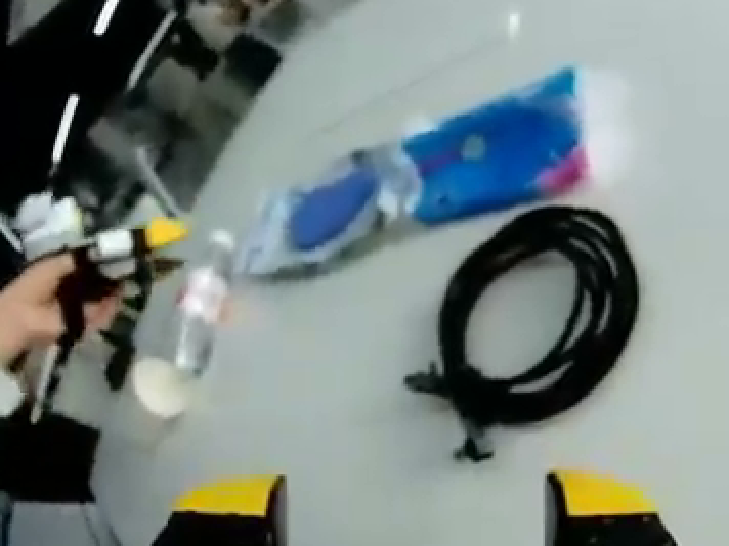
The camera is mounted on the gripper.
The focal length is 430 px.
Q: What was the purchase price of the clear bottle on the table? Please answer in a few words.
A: Cannot be determined from the photo.
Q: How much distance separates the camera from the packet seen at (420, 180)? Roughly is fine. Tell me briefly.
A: Depth: 297 mm.
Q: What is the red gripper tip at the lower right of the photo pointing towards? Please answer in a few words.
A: That gripper tip is yellow and black, not red.
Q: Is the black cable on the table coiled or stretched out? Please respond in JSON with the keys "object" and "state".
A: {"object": "black cable", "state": "coiled"}
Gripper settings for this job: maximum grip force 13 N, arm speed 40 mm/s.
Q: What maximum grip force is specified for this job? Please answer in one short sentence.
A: The maximum grip force specified is 13 N.
